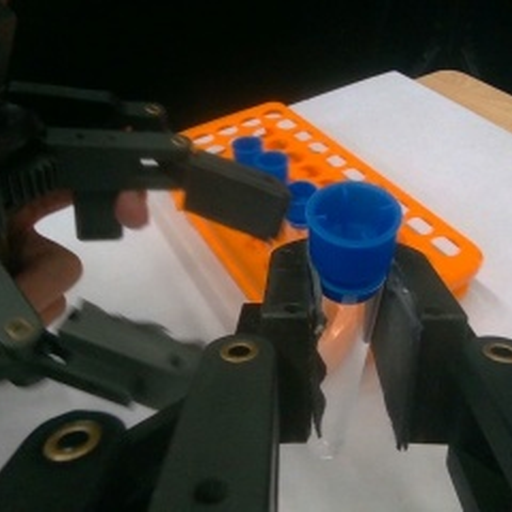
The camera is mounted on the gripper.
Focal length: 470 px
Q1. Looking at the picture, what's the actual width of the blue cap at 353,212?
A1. About 13 millimeters

